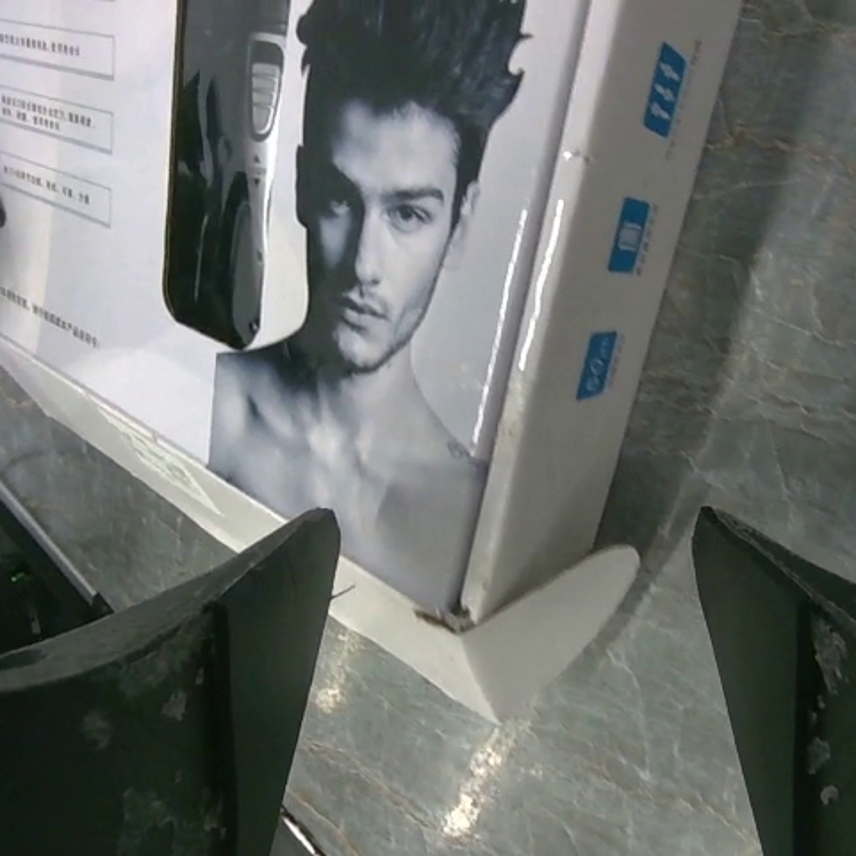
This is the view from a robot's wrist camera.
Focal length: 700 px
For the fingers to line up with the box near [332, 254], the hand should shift 4 centimetres to the left.
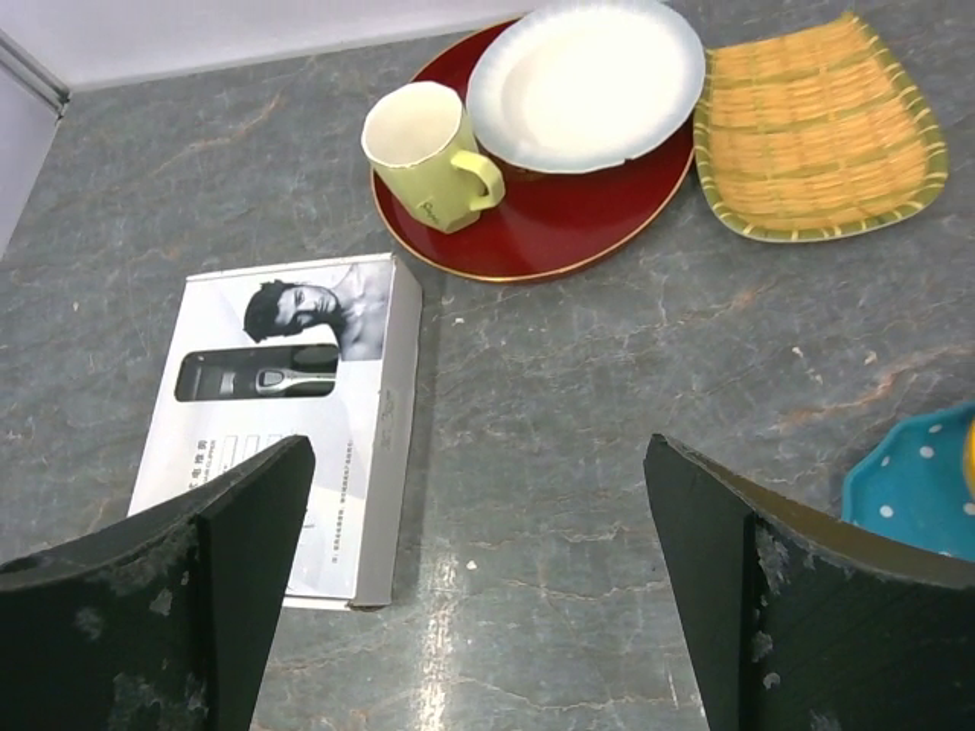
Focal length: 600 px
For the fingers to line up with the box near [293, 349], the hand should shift 15 centimetres to the left.
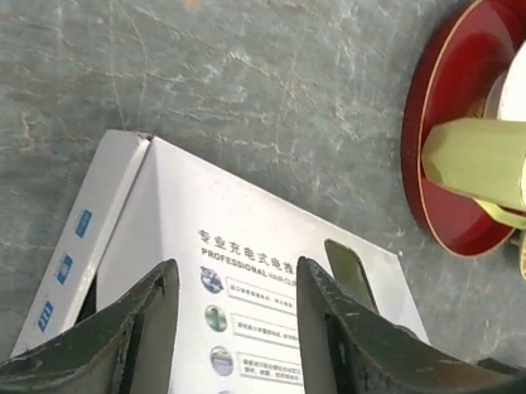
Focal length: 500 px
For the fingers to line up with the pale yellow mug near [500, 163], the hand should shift 23 centimetres to the right.
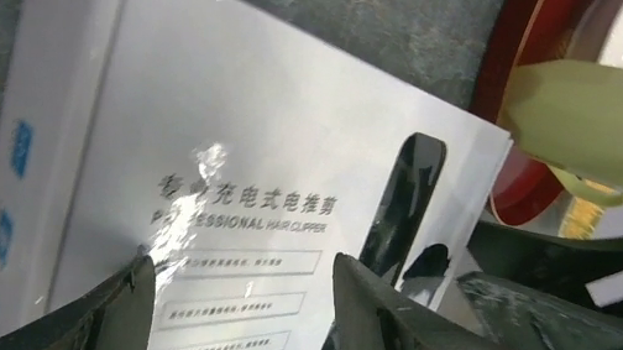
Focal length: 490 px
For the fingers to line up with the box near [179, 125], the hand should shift 2 centimetres to the left.
